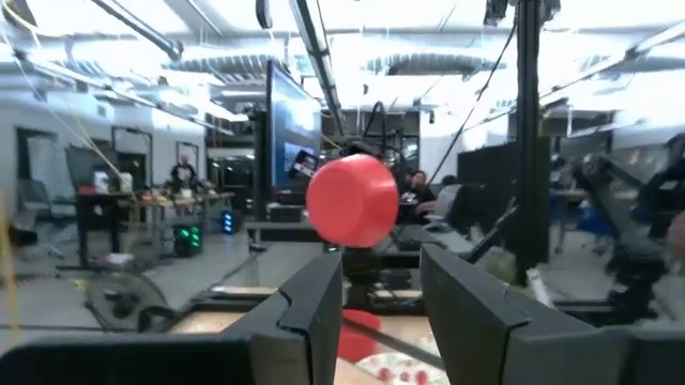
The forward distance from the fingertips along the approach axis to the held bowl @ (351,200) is 31.1 cm.
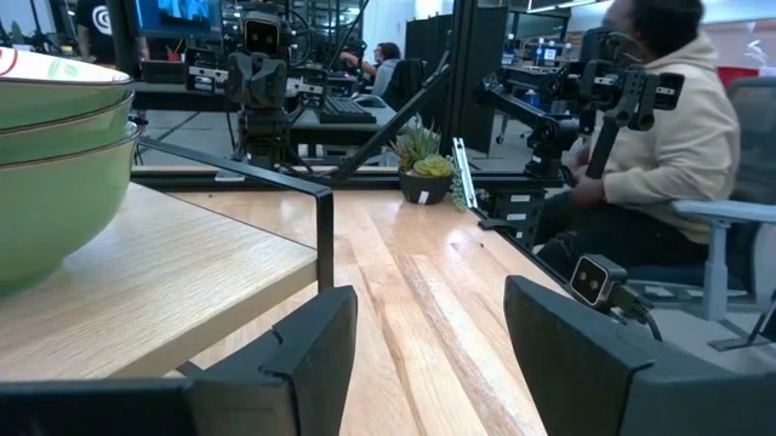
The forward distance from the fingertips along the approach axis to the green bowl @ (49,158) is 1.8 cm.
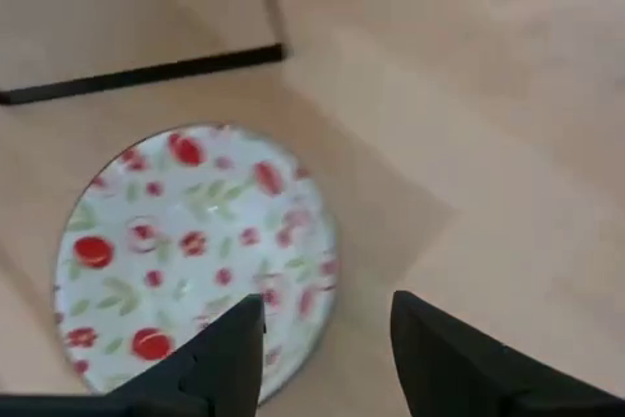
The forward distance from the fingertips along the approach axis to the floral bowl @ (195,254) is 9.9 cm.
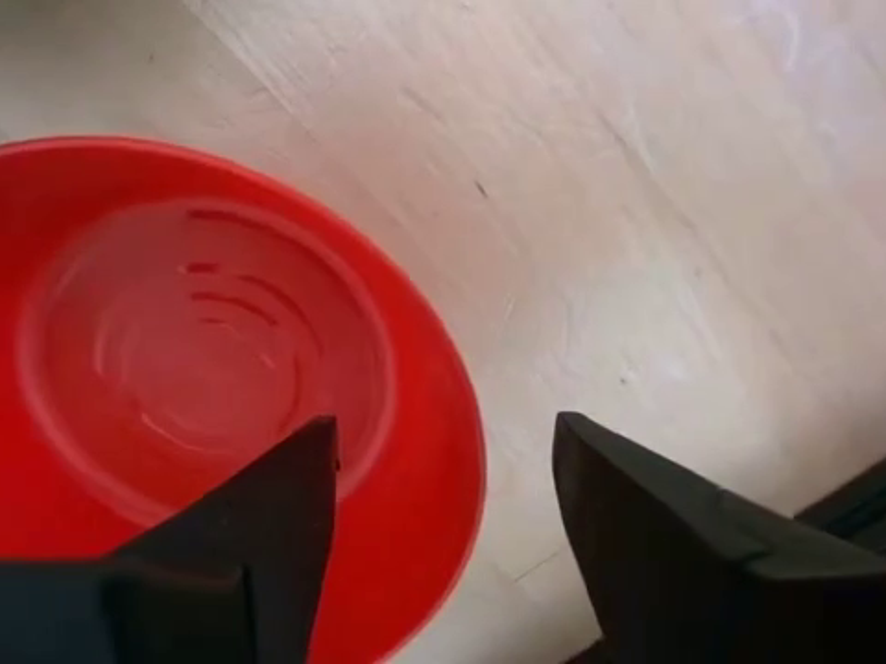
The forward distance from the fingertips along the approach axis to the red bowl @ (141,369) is 3.8 cm.
